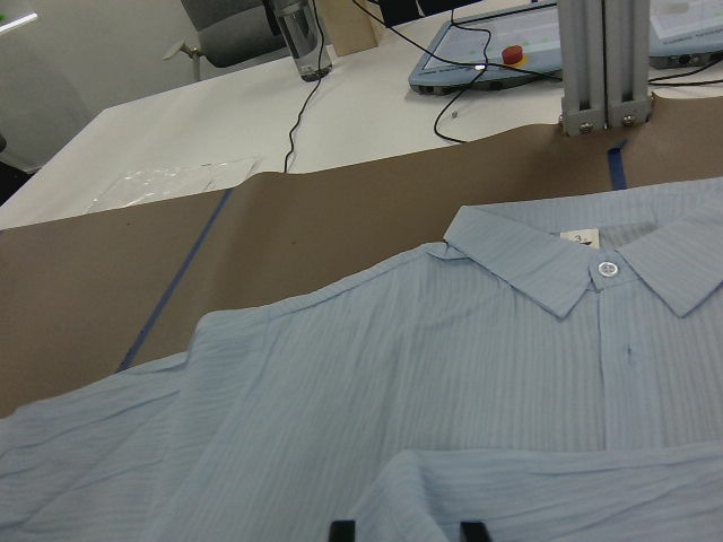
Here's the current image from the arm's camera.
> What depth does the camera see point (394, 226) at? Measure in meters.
Around 0.457 meters.
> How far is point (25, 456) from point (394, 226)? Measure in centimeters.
They're about 34.6 centimeters apart.
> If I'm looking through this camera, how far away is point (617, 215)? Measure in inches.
About 14.9 inches.
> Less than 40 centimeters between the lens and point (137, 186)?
No.
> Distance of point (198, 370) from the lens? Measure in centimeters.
I'd say 40.6 centimeters.
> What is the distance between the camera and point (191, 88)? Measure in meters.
Depth: 1.285 meters.
